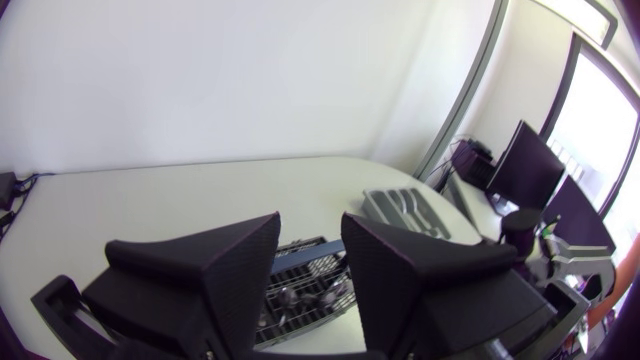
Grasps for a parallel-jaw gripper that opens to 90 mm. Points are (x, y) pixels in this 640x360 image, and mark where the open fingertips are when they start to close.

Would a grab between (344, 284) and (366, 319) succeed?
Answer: No

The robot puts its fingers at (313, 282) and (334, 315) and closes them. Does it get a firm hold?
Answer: Yes

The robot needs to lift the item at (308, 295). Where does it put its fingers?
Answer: [[302, 282], [341, 311]]

